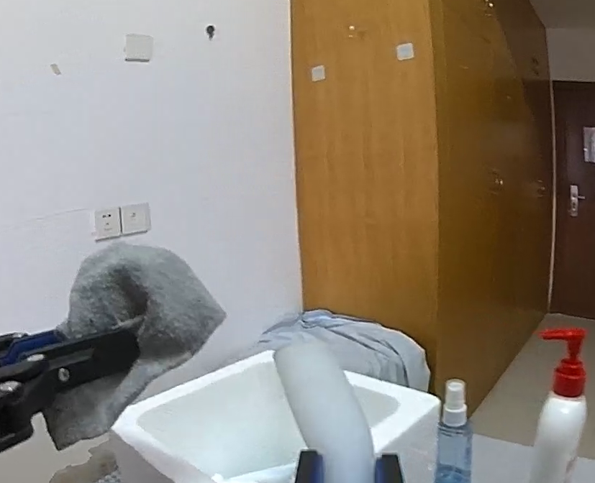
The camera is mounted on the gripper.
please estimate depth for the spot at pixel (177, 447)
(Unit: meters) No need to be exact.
0.3m
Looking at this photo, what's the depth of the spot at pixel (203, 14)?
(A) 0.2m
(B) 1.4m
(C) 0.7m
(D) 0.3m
(B)
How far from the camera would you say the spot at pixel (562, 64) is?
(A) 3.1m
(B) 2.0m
(A)
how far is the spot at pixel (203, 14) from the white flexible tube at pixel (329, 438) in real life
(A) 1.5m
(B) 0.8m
(A)
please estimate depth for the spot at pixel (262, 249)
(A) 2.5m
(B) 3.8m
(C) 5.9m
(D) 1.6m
(D)
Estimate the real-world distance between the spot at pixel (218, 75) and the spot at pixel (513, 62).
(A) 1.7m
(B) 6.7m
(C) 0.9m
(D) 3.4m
(A)
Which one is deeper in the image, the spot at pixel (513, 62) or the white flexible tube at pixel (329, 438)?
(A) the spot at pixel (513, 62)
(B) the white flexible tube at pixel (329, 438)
(A)
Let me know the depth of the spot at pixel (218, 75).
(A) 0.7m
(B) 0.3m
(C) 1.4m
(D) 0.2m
(C)
